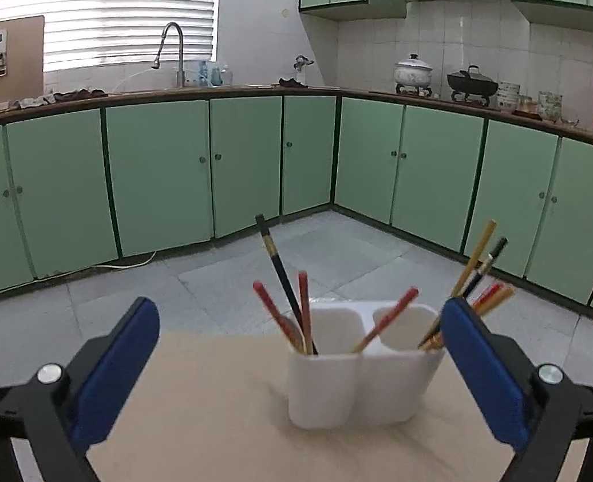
Question: Would you say the tabletop located at (x=276, y=477) lies more than 0.2 metres from where the camera is? Answer in JSON.
Answer: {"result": true}

Question: Would you say the white holder located at (x=365, y=377) lies more than 0.5 metres from where the camera is? Answer in JSON.
Answer: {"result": false}

Question: Would you say point (x=93, y=127) lies more than 0.6 metres from where the camera is? Answer in JSON.
Answer: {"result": true}

Question: Would you say point (x=321, y=90) lies more than 4 metres from where the camera is? Answer in JSON.
Answer: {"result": false}

Question: Would you say point (x=201, y=162) lies more than 2.9 metres from where the camera is? Answer in JSON.
Answer: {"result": false}

